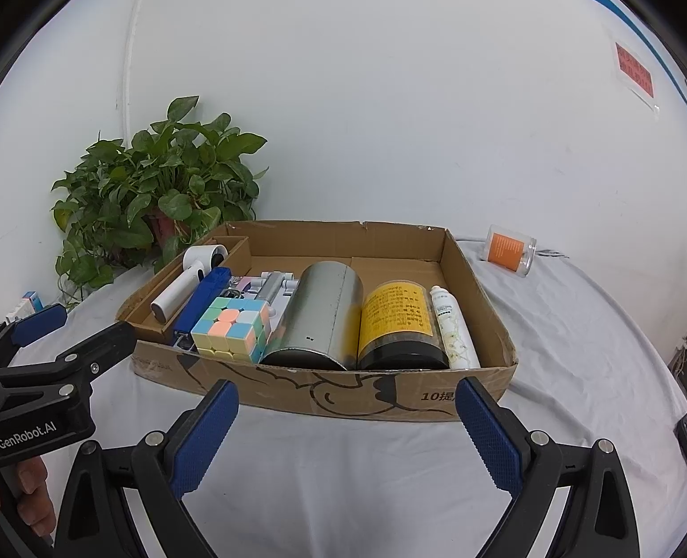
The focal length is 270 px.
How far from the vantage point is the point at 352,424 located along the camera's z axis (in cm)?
24.0

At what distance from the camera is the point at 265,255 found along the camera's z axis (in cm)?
52.8

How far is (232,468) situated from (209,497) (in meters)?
0.039

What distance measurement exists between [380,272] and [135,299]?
1.281 ft

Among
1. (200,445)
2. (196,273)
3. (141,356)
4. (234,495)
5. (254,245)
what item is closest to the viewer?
(200,445)

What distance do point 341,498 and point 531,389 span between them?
0.851 ft

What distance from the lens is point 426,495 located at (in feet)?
0.588

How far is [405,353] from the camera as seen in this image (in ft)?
0.752

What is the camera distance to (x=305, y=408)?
238mm

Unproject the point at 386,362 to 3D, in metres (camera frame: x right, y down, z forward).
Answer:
(0.038, 0.074, 0.233)

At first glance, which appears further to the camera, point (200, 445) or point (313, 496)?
point (313, 496)

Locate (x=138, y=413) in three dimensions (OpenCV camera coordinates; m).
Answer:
(-0.225, 0.143, 0.207)

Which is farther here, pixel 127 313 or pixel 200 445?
pixel 127 313

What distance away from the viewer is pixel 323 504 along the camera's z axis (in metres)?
0.172

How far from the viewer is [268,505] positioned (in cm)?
16.5

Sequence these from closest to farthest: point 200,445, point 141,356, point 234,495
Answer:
point 200,445, point 234,495, point 141,356

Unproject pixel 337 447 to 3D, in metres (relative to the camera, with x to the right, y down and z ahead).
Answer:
(-0.006, 0.156, 0.219)

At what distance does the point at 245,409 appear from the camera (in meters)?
0.240

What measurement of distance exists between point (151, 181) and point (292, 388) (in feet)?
1.653

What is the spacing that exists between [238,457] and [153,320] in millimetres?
216

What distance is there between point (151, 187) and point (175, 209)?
3.57 inches

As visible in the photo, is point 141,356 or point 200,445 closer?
point 200,445

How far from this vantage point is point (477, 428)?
84 mm
